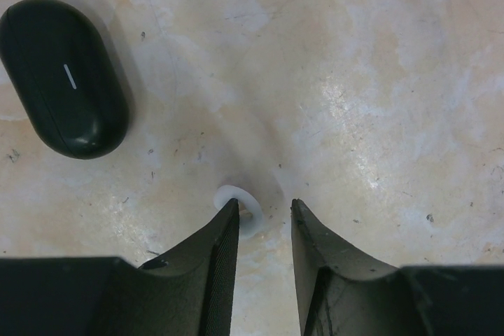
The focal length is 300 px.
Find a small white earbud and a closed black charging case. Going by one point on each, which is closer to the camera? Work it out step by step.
Small white earbud: at (247, 208), depth ≈ 16.2 cm
Closed black charging case: at (61, 78), depth ≈ 12.0 cm
Compare the depths: 12.0 < 16.2
Closer to the camera: closed black charging case
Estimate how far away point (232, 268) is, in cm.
11.6
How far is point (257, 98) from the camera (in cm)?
15.1
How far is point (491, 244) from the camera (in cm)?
18.1
